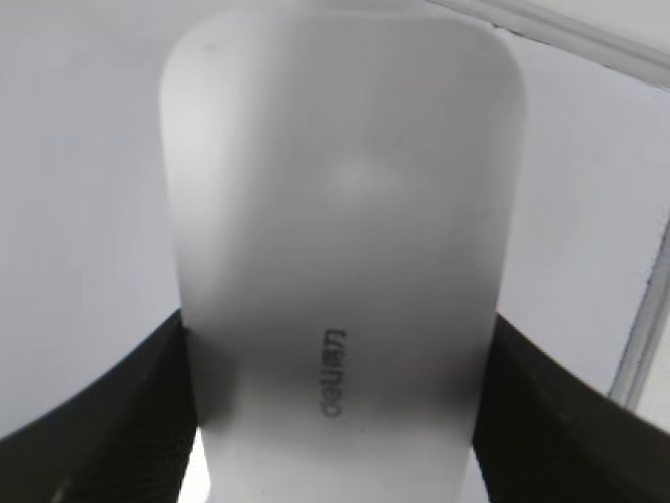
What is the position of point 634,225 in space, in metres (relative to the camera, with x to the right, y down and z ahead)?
(0.181, -0.004, 0.316)

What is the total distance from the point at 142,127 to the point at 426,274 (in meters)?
0.24

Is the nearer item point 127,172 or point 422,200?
point 422,200

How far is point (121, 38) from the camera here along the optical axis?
28.8 centimetres

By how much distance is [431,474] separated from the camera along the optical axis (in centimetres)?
12.4

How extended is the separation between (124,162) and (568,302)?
27.6 centimetres

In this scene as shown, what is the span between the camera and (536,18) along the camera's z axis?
0.30m

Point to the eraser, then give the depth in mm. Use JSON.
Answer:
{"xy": [335, 232], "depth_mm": 98}

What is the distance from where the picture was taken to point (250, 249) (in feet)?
0.33

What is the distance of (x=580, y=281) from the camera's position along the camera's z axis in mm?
316

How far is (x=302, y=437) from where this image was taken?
120mm

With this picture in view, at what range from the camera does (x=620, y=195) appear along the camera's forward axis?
1.030 ft

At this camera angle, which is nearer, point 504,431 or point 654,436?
point 654,436

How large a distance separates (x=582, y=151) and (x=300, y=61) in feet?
0.89

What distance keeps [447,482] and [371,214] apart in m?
0.07

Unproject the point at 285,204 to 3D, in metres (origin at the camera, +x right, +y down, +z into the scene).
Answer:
(-0.010, -0.005, 0.097)

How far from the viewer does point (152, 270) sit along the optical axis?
29.9cm

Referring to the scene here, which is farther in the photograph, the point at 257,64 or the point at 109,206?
the point at 109,206
